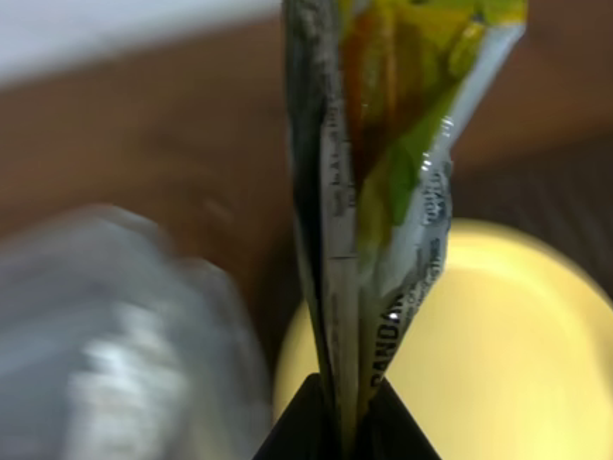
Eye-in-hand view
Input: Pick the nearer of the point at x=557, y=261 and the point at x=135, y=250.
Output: the point at x=557, y=261
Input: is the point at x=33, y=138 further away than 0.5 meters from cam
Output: no
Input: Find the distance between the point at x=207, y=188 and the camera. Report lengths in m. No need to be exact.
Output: 0.31 meters
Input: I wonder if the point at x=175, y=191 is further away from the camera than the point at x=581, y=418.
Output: yes
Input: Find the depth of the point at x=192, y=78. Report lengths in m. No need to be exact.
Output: 0.35 meters
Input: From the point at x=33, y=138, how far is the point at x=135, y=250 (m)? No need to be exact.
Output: 0.13 meters
